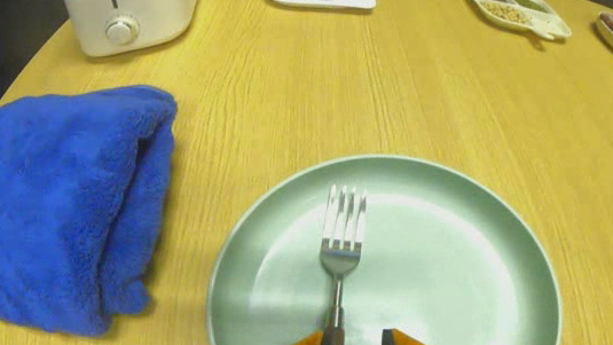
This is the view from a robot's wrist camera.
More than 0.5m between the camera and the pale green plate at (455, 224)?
No.
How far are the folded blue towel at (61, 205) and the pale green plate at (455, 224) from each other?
0.229m.
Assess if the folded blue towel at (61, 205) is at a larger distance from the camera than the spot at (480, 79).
No.
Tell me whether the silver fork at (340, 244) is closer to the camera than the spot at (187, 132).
Yes.
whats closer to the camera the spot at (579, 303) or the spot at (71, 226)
The spot at (71, 226).
